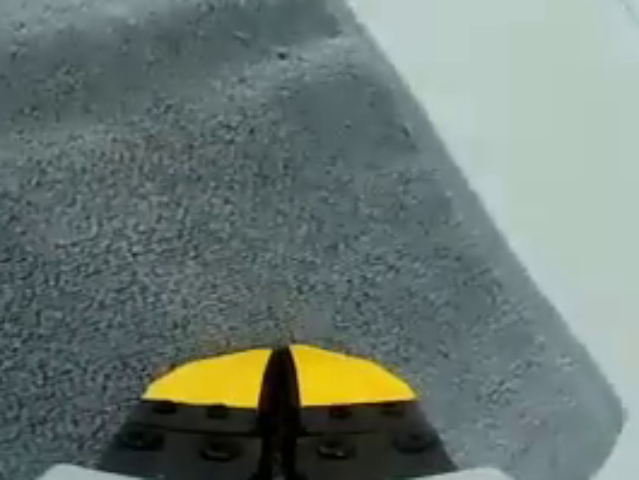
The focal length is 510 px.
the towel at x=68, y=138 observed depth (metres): 0.13
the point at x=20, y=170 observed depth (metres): 0.13
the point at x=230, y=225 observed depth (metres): 0.14
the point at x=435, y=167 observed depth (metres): 0.16
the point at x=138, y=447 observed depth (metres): 0.07
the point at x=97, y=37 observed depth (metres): 0.15
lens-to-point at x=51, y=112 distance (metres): 0.13
